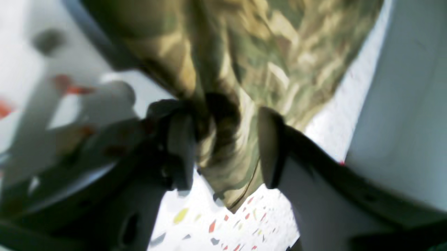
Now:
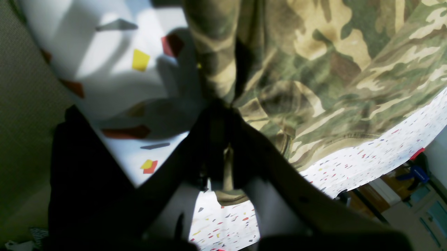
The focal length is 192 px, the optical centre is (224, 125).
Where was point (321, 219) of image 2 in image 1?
on the gripper
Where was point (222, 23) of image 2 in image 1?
moved
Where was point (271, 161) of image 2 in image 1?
on the gripper
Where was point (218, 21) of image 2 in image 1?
moved
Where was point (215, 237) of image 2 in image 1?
out of view
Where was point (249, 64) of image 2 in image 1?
moved
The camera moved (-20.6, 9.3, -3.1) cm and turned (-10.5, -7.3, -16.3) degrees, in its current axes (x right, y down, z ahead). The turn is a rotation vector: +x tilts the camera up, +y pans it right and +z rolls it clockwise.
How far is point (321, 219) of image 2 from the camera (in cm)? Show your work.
Match in image 1: it moves with the camera, so can't triangulate
Depth ≈ 5.0 cm
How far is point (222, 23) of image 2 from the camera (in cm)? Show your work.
Match in image 1: it moved, so can't triangulate
Depth ≈ 7.0 cm
